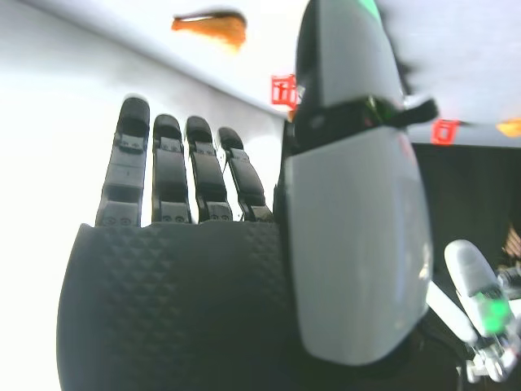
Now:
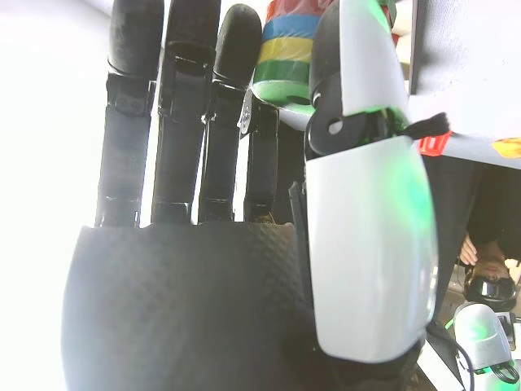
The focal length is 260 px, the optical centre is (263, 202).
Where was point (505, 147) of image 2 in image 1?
[508, 128]
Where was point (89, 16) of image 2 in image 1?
[171, 70]
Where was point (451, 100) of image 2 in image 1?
[442, 96]
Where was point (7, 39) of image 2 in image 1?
[127, 91]
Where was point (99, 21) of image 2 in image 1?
[177, 73]
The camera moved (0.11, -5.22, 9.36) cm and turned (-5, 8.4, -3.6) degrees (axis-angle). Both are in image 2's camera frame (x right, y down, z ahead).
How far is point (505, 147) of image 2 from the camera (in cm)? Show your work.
Same point in image 1: (508, 128)
Lens distortion: too large to triangulate
Depth: about 36.3 cm
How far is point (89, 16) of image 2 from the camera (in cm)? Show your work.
Same point in image 1: (171, 70)
Lens distortion: too large to triangulate
Depth: about 26.9 cm
